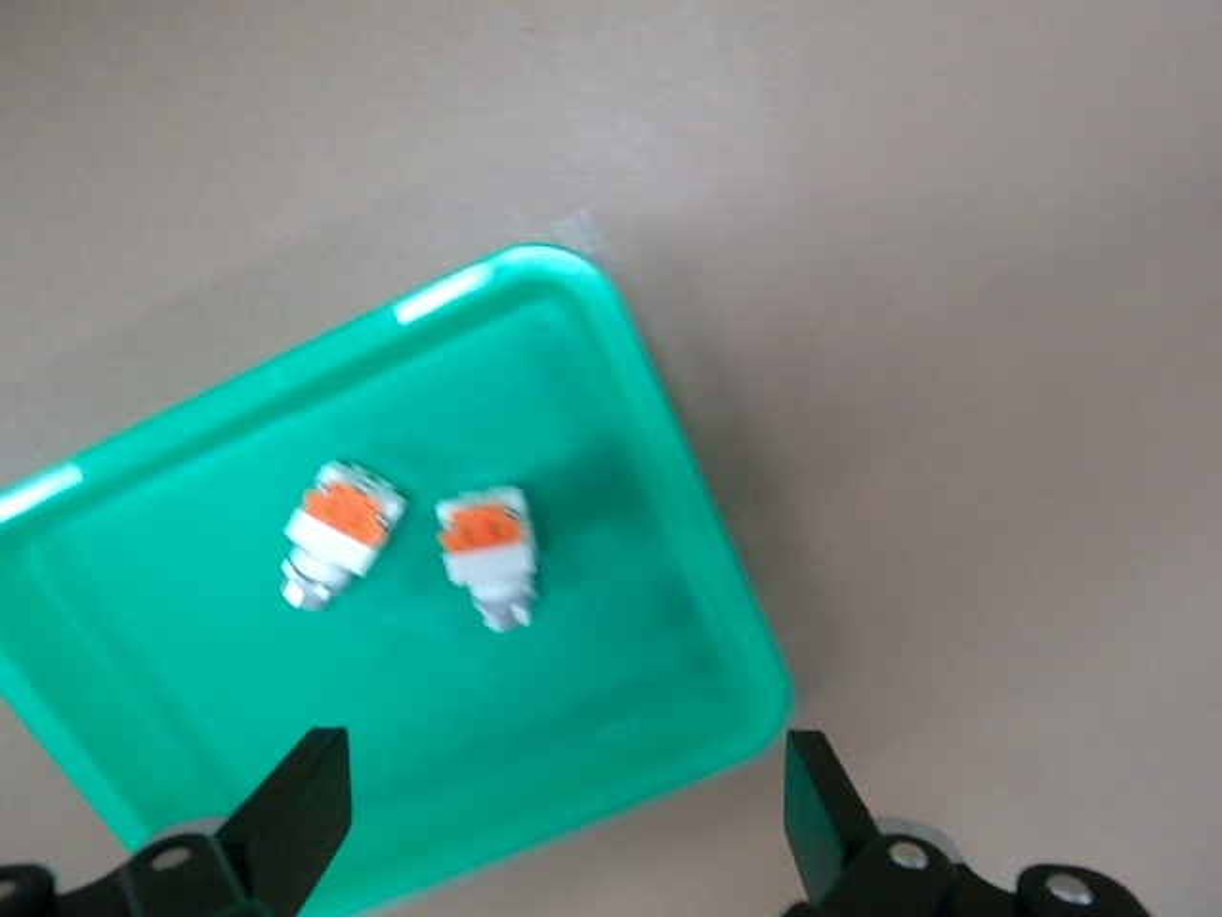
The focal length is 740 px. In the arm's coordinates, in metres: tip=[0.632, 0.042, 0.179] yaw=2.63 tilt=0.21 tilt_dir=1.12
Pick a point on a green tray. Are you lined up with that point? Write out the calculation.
Green tray: at (159, 663)
Going straight down, the gripper lands at: (588, 482)
Gap right in the image ~ -0.214 m
Gap up in the image ~ -0.088 m
Image right, in the arm's axes = (cos(yaw), sin(yaw)) = (cos(2.63), sin(2.63)) = (-0.872, 0.490)
Image up, in the arm's axes = (-sin(yaw), cos(yaw)) = (-0.490, -0.872)
Move = gap right * image right + gap up * image up = -0.214 * (-0.872, 0.490) + (-0.088) * (-0.490, -0.872) = (0.230, -0.028) m
New position = tip + move = (0.632, 0.042) + (0.230, -0.028) = (0.862, 0.014) m
Distance to move = sqrt(0.230**2 + (-0.028)**2) = 0.232 m
Lined up (within 0.02 m)? 0.232 >= 0.02, so no
